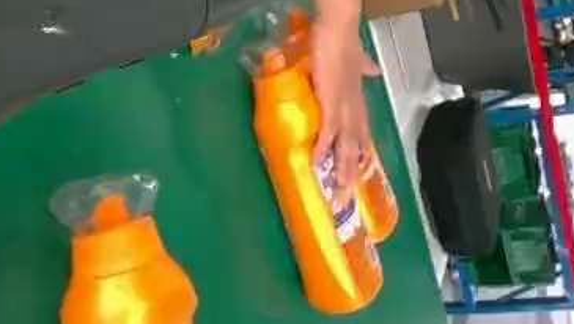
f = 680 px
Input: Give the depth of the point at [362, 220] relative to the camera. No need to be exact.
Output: 0.77 meters.
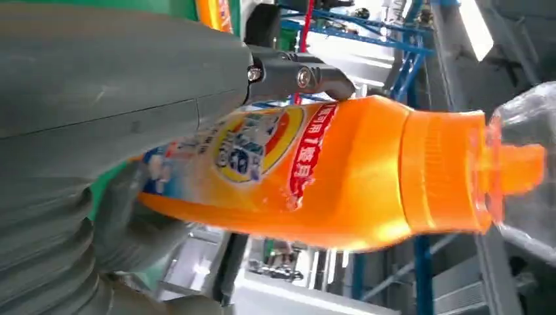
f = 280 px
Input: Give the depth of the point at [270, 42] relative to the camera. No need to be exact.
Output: 1.14 meters.
